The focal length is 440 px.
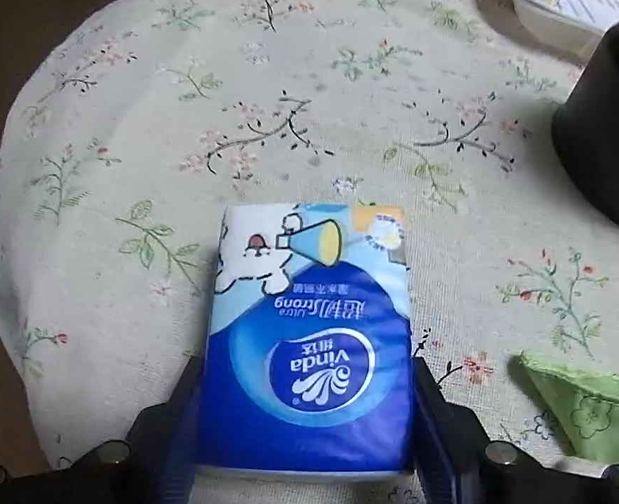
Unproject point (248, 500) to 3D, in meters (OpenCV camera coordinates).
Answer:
(-0.017, 0.069, 0.106)

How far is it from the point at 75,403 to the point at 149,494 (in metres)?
0.066

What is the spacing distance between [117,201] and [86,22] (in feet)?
0.615

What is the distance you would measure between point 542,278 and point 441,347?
49 mm

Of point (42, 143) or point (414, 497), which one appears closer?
point (414, 497)

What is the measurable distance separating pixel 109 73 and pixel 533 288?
217mm

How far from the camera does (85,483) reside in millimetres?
64

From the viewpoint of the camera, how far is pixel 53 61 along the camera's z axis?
22.1cm

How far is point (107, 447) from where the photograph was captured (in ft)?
0.247

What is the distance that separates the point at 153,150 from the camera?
0.548 feet

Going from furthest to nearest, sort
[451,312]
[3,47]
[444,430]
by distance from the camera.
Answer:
[3,47] > [451,312] > [444,430]

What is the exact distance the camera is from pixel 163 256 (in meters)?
0.143

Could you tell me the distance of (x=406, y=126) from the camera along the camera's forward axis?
0.176 metres

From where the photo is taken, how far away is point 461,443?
3.14 inches

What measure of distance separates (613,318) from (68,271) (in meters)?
0.201

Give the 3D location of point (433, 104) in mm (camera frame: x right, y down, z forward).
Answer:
(56, -66, 184)

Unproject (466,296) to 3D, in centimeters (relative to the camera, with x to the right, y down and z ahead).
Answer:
(5.2, 1.5, 13.9)

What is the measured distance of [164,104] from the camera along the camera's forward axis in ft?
0.595

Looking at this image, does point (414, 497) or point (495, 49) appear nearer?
point (414, 497)

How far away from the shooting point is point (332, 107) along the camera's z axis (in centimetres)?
18.1

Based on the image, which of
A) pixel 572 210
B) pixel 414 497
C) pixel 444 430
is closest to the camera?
pixel 444 430

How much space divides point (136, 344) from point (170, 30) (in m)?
0.178

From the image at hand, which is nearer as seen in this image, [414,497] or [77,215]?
[414,497]
